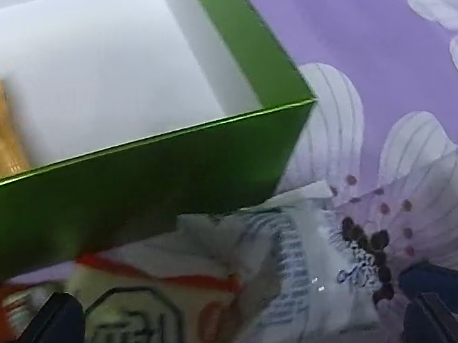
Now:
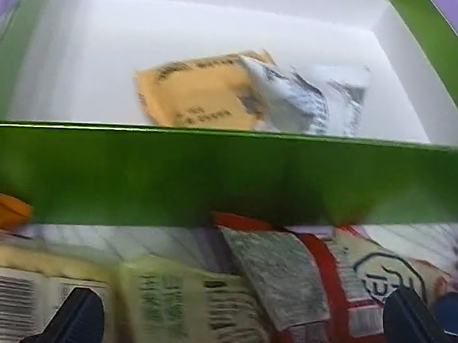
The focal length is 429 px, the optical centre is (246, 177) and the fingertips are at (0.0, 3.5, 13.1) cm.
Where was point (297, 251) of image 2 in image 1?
out of view
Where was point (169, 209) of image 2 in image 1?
out of view
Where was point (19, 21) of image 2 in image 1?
out of view
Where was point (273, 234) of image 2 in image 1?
out of view
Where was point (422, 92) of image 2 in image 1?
[202, 40]
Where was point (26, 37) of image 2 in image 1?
out of view
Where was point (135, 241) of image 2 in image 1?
out of view
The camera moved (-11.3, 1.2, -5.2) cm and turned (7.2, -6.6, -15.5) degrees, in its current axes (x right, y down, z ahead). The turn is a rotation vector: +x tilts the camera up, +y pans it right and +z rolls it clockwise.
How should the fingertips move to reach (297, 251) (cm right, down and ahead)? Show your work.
Match in image 1: out of view, so can't triangulate
Estimated depth: about 17.3 cm
Right of the camera = (x - centre x) * depth / focal length = (297 - 246) * 17.3 / 429 = 2.1 cm
Down from the camera = (y - centre y) * depth / focal length = (251 - 177) * 17.3 / 429 = 3.0 cm
Offset = (right, down, depth) - fingertips = (2.1, 3.0, 17.3) - (0.0, 3.5, 13.1) = (2.1, -0.5, 4.2) cm
If I closed now, would that point be between the fingertips? no
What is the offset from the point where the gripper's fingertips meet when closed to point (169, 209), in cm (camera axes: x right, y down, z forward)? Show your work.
Match in image 1: out of view, so can't triangulate
Estimated depth: about 18.8 cm
Right of the camera = (x - centre x) * depth / focal length = (169 - 246) * 18.8 / 429 = -3.4 cm
Down from the camera = (y - centre y) * depth / focal length = (209 - 177) * 18.8 / 429 = 1.4 cm
Offset = (right, down, depth) - fingertips = (-3.4, 1.4, 18.8) - (0.0, 3.5, 13.1) = (-3.4, -2.1, 5.7) cm
If I closed now, would that point be between the fingertips? no
